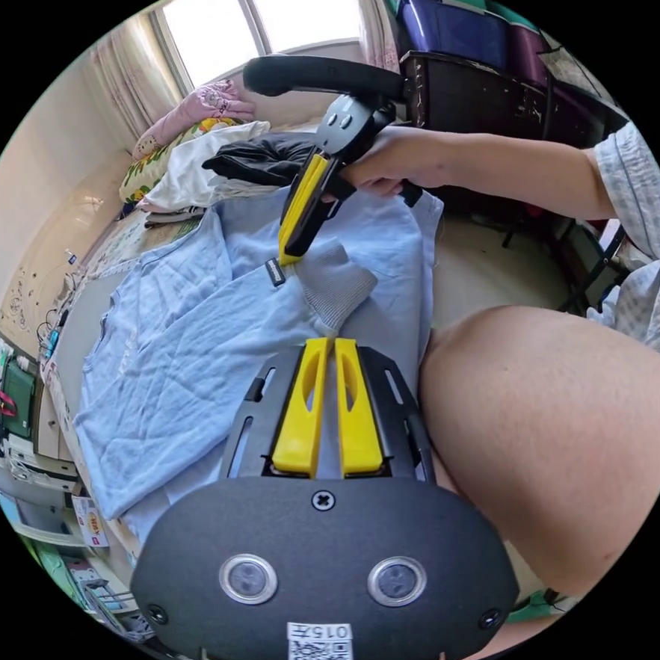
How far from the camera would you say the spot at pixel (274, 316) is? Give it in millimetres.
Roughly 185 millimetres

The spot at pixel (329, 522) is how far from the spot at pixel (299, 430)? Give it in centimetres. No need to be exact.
Roughly 3 centimetres

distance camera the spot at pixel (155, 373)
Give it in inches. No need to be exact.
Roughly 7 inches

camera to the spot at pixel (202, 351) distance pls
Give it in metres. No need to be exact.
Roughly 0.18 metres

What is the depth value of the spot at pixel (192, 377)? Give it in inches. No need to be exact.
Roughly 7 inches

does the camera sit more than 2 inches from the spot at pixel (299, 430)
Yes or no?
Yes

